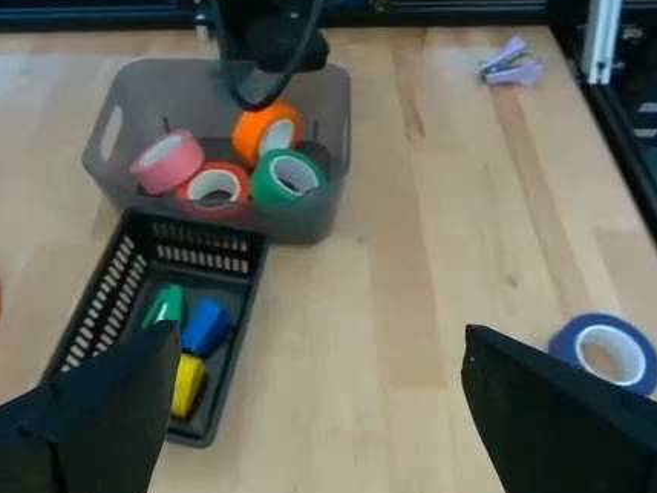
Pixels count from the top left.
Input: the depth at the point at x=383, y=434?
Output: About 33.0 cm
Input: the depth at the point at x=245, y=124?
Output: About 41.6 cm
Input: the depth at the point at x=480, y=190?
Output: About 45.9 cm
